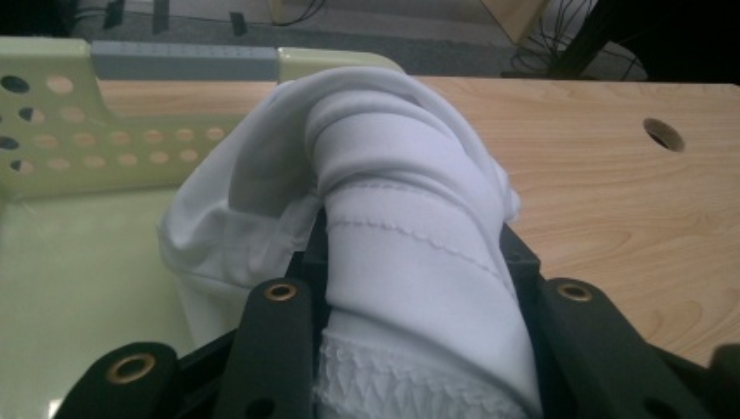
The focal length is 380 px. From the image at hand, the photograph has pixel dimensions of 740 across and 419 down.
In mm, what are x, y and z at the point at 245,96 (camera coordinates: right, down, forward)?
(-92, -84, 280)

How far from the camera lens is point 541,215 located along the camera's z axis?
0.287m

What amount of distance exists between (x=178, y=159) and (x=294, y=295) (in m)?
0.171

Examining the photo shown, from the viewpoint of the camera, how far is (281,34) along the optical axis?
142.0 cm

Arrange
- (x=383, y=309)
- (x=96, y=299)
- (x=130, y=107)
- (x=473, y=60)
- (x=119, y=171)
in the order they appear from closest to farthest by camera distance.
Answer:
(x=383, y=309)
(x=96, y=299)
(x=119, y=171)
(x=130, y=107)
(x=473, y=60)

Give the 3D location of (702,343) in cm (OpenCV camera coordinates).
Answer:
(22.7, 9.1, 25.7)

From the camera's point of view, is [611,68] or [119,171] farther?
[611,68]

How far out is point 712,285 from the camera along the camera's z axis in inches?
11.50

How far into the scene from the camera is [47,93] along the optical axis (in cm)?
16.0

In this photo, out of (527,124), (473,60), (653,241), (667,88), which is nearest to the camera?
(653,241)

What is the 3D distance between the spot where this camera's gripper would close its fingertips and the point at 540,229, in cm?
20.2

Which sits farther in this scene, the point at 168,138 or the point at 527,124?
the point at 527,124

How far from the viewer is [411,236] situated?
73 mm

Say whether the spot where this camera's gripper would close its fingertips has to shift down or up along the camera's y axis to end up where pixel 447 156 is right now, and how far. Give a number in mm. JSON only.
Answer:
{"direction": "up", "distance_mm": 20}

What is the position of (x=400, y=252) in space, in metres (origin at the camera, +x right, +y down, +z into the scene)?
(0.006, 0.008, 0.071)

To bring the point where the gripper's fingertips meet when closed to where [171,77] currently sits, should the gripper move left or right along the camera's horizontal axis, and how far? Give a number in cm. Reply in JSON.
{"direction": "left", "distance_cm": 10.0}

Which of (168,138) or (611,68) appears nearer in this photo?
(168,138)

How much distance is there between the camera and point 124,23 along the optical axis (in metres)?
1.241

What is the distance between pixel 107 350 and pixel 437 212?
6.77 inches

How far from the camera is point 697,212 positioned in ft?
1.119

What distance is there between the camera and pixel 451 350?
0.061 metres

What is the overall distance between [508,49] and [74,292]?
1.953 meters

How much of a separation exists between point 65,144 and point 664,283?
1.273 feet

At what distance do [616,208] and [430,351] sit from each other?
0.321 meters

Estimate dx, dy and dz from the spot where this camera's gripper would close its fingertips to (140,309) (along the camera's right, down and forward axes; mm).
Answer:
(-120, 41, 68)

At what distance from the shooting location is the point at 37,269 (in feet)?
0.589
